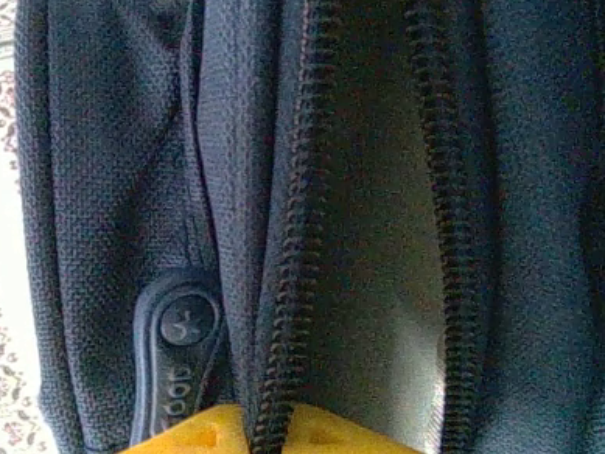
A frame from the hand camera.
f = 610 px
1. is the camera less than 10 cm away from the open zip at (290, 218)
Yes
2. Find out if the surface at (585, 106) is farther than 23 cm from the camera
No
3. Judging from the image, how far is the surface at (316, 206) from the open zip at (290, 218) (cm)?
About 0.4 cm
